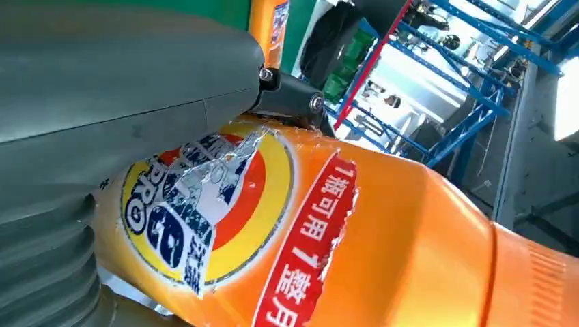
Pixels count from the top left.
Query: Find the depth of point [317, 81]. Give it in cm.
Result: 113.7
